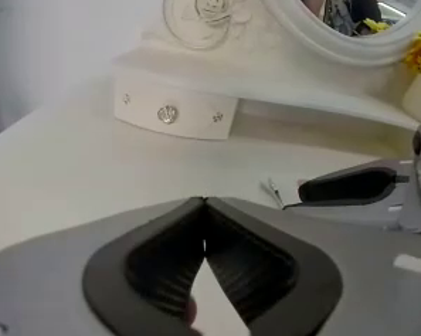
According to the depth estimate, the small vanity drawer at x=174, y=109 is 26.5 cm from the camera.
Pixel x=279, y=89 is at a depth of 27.4 cm.
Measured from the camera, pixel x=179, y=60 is 29.7 cm away.
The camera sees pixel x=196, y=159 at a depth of 26.9 cm.
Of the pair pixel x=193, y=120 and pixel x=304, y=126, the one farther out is pixel x=304, y=126.
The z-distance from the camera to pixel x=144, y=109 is 26.9 cm.
